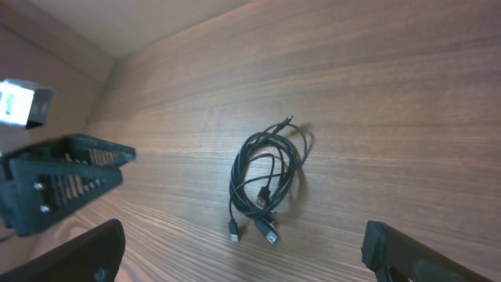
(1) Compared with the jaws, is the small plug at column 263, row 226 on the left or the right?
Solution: Right, judging by the image.
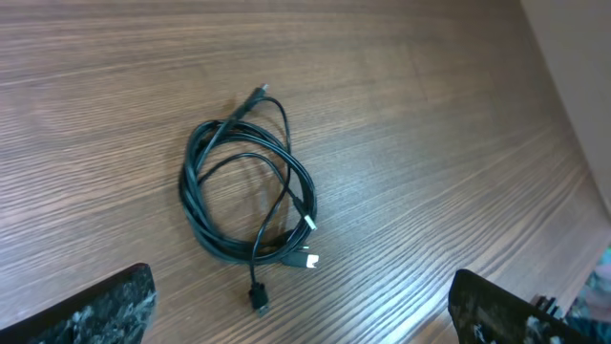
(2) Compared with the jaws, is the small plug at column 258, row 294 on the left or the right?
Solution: Left, judging by the image.
